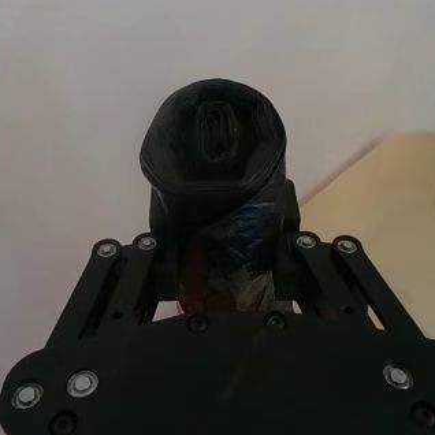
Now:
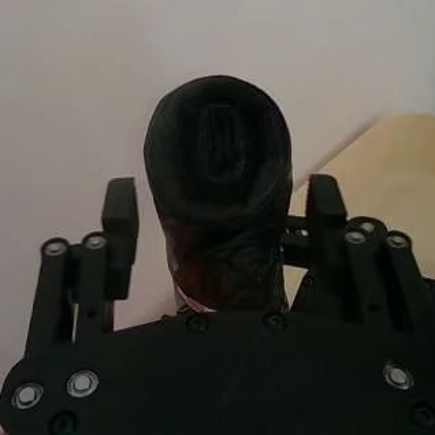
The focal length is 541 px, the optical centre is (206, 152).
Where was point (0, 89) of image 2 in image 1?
[18, 102]
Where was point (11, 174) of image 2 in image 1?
[26, 184]
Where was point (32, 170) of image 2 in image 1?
[46, 180]
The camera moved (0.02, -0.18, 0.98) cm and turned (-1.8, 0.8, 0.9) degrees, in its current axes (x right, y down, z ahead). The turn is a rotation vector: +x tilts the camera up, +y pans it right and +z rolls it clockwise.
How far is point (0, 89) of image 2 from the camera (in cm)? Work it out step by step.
Match in image 1: (18, 102)
Lens distortion: small
With the camera's turn undone = (18, 102) rotated by (1.8, -0.8, -0.9) degrees = (8, 88)
Shift in x = 8 - 0 = 8 px, too small to triangulate
Depth by eye ~ 24.7 cm
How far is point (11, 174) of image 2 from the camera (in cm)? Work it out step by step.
Match in image 1: (26, 184)
Lens distortion: small
With the camera's turn undone = (26, 184) rotated by (1.8, -0.8, -0.9) degrees = (18, 170)
Shift in x = 18 - 11 = 7 px, too small to triangulate
Depth by eye ~ 26.6 cm
